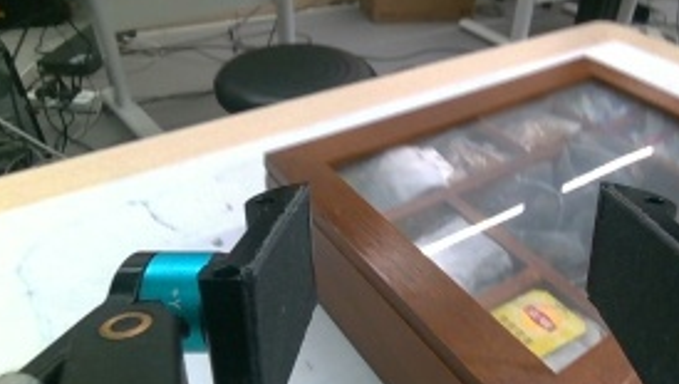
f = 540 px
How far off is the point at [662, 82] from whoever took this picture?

Roughly 504 mm.

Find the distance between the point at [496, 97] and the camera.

Roughly 340 mm from the viewpoint.

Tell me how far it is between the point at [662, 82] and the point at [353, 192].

I get 419 mm.

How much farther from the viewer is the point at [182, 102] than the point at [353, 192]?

That's about 1647 mm.

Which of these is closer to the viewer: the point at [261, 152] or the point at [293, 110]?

The point at [261, 152], it seems.

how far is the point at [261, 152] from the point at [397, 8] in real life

roughly 2264 mm

